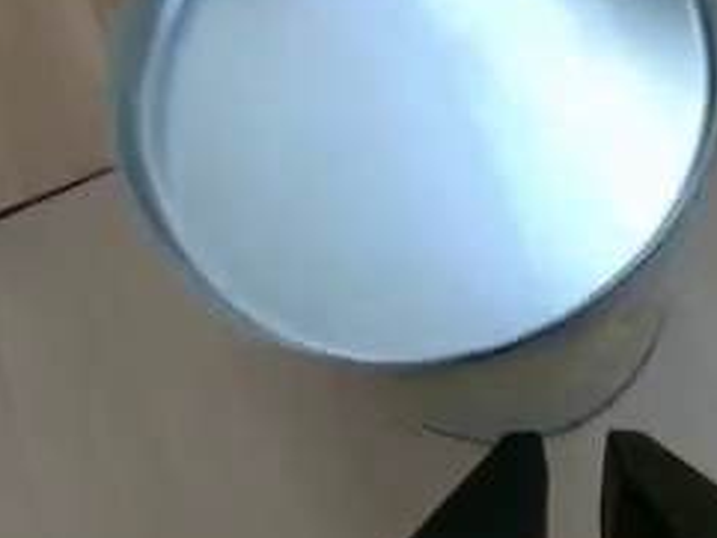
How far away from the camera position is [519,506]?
3.24 inches

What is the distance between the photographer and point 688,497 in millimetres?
82

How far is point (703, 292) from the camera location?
0.229m

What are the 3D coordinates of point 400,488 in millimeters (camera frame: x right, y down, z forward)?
(11, 54, 235)

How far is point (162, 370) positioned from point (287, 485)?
0.152 feet

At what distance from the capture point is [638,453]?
0.311ft

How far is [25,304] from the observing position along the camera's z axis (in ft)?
0.905

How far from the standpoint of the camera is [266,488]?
244mm

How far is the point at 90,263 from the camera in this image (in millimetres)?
274

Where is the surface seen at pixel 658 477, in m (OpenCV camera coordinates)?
(0.028, 0.020, 0.087)

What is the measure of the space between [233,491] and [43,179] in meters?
0.106

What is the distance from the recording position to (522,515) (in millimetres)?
80

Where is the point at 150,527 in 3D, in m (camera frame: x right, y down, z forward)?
(-0.051, 0.066, 0.250)

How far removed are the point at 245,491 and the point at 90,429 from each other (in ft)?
0.152

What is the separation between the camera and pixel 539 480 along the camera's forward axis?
0.090m
